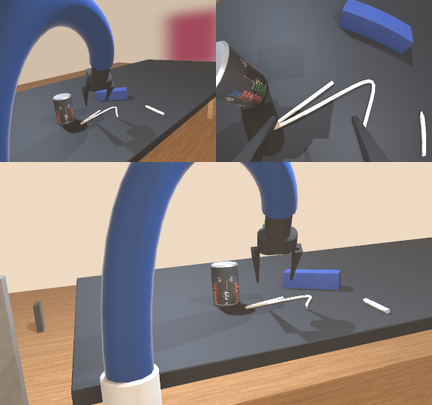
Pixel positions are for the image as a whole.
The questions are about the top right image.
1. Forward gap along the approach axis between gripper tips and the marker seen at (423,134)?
8 millimetres
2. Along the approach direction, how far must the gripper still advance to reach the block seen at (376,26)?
117 millimetres
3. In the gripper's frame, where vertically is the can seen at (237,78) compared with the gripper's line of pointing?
up: 43 millimetres
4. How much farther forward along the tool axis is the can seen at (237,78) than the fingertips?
10 millimetres
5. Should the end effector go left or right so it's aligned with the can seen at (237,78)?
left
